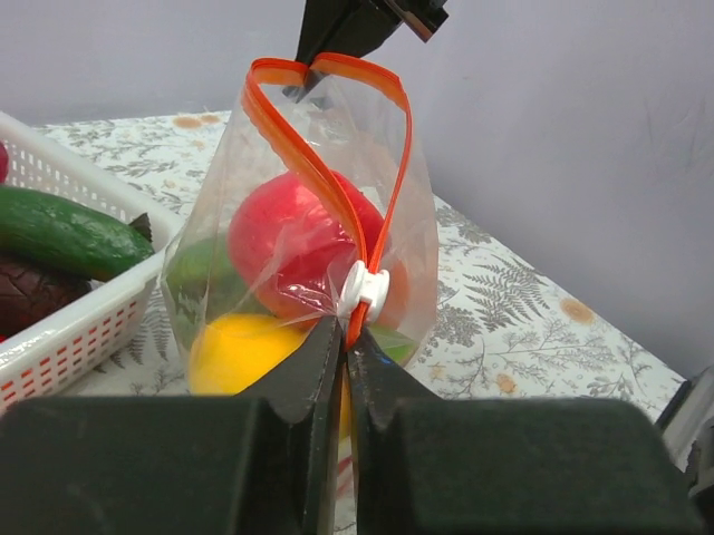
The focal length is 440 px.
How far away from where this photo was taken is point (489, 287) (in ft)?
1.67

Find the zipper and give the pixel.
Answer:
(292, 154)

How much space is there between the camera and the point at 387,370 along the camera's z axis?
93mm

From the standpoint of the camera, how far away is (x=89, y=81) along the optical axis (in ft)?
1.93

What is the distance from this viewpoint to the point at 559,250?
56.5 cm

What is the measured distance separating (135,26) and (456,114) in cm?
46.0

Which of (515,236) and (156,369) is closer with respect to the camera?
(156,369)

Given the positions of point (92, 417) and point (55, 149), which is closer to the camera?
point (92, 417)

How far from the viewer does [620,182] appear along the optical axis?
494mm

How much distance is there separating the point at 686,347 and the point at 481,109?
0.39 m

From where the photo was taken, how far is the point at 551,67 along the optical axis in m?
0.52

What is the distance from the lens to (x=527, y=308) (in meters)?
0.50

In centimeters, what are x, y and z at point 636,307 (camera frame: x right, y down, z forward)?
(34.5, 4.3, 51.8)

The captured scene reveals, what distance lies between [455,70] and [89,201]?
0.51 meters

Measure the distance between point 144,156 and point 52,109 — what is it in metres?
0.15

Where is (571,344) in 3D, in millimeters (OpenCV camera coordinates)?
(239, 78, 464)

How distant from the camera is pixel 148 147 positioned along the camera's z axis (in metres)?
0.58

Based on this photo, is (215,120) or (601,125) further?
(215,120)
